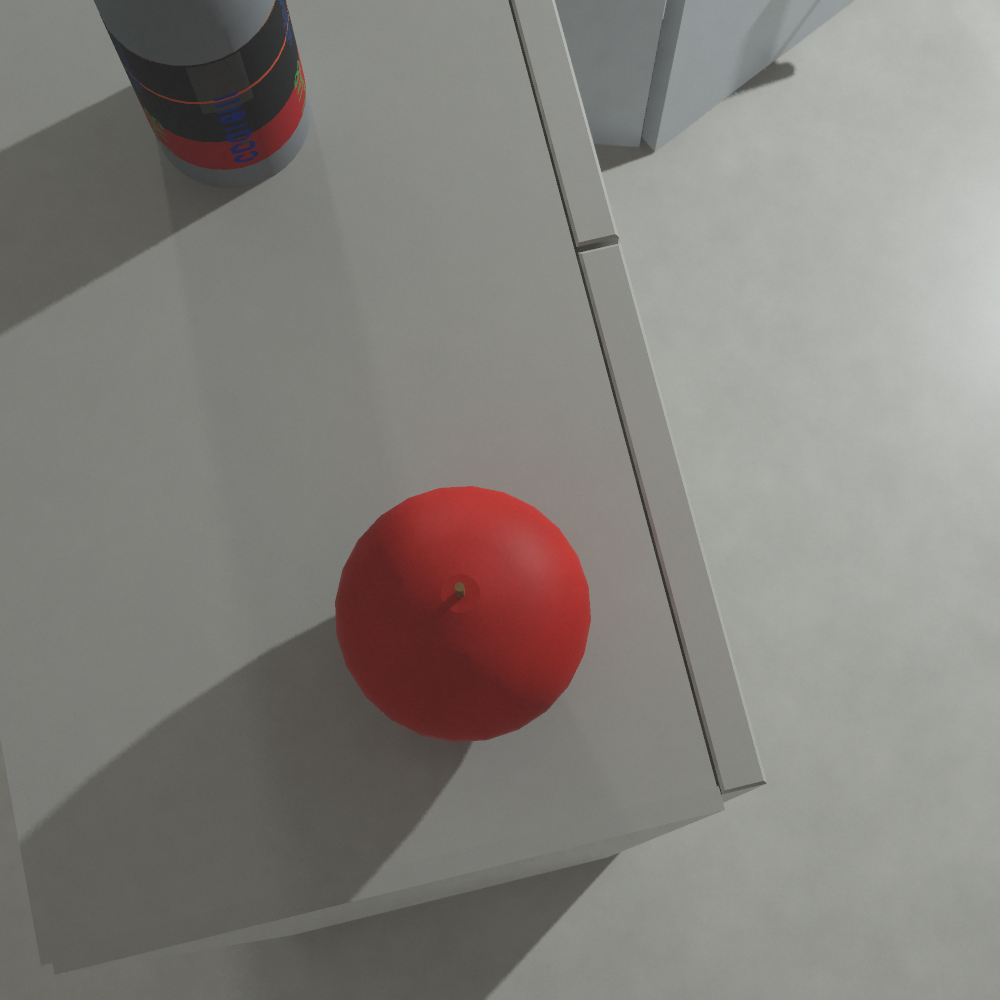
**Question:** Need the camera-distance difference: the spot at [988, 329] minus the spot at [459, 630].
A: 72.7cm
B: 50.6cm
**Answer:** A

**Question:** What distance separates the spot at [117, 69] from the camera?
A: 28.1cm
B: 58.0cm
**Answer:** B

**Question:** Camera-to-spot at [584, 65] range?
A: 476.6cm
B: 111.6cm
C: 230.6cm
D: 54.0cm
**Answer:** B

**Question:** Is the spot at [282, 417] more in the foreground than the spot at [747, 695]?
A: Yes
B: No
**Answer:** A

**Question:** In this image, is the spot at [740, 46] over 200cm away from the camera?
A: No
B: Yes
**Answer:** A

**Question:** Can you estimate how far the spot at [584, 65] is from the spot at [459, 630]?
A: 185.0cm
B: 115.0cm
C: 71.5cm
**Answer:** C

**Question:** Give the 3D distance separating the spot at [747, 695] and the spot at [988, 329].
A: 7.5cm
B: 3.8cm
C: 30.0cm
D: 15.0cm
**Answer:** C

